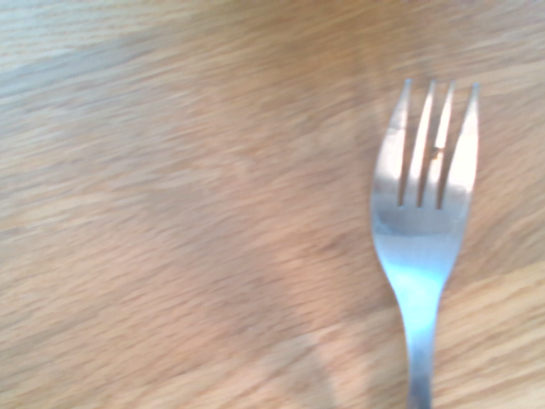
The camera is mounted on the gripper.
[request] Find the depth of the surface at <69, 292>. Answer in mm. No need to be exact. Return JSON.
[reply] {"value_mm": 147}
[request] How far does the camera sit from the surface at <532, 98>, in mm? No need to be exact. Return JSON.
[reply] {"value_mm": 151}
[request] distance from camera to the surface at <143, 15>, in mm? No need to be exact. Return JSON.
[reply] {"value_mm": 150}
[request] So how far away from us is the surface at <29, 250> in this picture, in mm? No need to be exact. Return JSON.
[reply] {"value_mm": 147}
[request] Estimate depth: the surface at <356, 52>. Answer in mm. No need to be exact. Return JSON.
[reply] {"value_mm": 151}
